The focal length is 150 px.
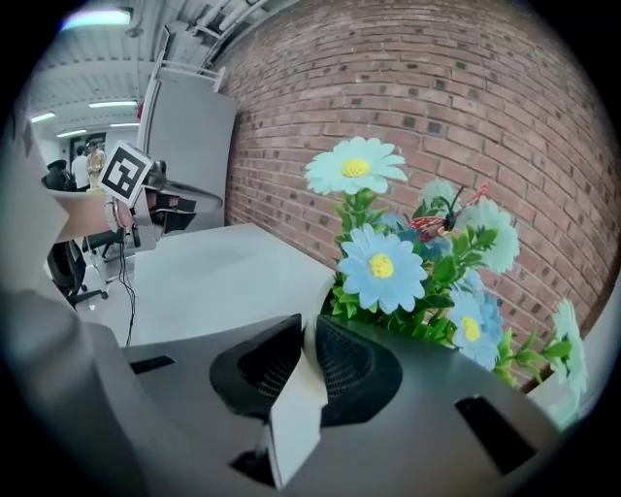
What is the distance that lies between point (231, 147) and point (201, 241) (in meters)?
0.781

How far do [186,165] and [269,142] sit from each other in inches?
18.97

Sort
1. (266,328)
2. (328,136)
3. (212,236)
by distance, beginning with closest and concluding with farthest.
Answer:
(266,328), (328,136), (212,236)

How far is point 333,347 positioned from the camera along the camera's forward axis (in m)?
0.085

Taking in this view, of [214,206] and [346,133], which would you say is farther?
[346,133]

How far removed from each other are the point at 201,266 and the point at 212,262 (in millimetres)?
42

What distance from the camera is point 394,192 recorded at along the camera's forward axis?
409 mm

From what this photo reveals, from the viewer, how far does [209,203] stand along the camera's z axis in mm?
208

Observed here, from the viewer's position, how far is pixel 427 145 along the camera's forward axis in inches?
12.19

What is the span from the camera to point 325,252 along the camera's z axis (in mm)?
613

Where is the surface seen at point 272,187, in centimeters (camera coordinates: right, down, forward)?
(-19.8, -30.2, 71.4)

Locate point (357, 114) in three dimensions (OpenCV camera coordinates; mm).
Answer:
(163, -461, 395)

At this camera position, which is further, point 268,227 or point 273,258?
point 268,227

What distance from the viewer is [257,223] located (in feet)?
2.794

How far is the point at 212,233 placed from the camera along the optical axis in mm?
628

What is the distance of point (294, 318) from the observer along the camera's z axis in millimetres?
101

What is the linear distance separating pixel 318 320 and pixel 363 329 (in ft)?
0.114
